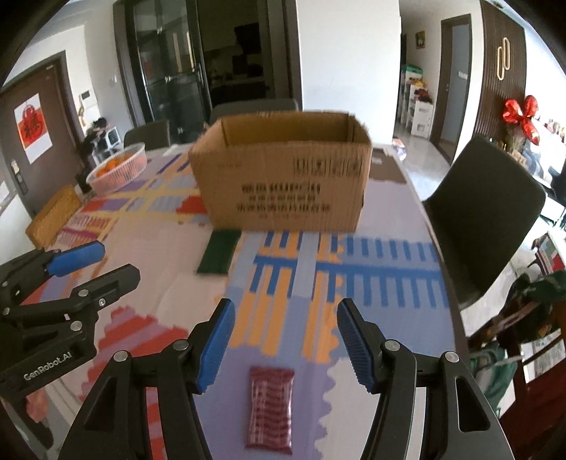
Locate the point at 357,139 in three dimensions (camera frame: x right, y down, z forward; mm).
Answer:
(108, -159, 292)

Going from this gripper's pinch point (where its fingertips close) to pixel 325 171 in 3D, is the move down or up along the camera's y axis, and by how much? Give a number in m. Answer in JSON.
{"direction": "up", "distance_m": 0.123}

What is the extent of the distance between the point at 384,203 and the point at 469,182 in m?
0.429

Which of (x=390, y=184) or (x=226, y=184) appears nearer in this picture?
(x=226, y=184)

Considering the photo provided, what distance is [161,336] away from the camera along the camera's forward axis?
232 millimetres

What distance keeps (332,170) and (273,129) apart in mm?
169

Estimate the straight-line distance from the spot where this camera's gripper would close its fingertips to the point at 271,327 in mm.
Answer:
128

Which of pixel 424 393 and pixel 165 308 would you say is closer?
pixel 424 393

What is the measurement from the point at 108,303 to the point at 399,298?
0.976 ft

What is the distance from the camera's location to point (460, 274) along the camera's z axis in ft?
1.657

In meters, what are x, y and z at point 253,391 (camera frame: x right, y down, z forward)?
(-0.033, 0.150, 0.184)

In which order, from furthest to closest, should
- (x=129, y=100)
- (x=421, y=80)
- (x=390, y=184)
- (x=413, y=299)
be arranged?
(x=421, y=80) > (x=129, y=100) > (x=390, y=184) > (x=413, y=299)

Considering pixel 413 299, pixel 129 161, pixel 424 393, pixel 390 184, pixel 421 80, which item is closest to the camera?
pixel 424 393

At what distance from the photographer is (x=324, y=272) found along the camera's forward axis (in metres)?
0.288

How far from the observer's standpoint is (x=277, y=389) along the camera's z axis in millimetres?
185

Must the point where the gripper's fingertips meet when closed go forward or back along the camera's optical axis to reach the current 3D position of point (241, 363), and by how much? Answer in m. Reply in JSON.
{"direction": "forward", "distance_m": 0.082}

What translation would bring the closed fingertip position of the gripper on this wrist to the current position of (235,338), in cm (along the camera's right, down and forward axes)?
(-6.0, 7.4, 10.3)

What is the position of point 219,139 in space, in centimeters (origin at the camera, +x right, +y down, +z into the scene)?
(-11.6, -18.1, 33.7)

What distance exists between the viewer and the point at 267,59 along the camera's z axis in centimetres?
116.7

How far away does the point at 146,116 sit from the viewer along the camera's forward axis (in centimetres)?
147.5

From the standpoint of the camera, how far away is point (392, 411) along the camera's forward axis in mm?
44

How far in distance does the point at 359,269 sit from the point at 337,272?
0.106ft

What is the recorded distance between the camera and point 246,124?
13.42 inches

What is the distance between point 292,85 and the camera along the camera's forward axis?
109.7 centimetres

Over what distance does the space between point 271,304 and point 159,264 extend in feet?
0.666

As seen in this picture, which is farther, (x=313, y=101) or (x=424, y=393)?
(x=313, y=101)

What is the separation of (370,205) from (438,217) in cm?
49.4
